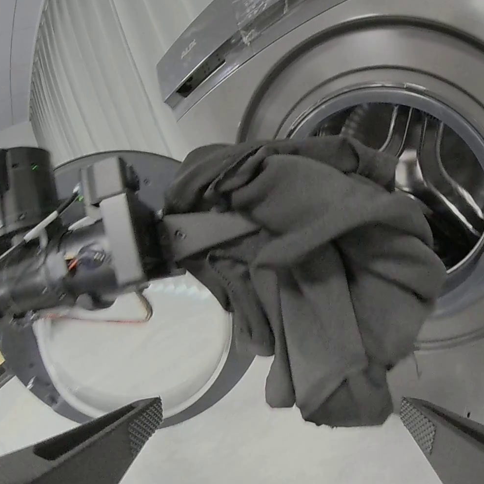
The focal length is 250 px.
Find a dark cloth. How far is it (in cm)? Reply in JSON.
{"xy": [337, 282], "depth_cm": 13.5}
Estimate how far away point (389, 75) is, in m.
0.210
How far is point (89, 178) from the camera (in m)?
0.143
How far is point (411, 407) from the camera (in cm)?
8.5
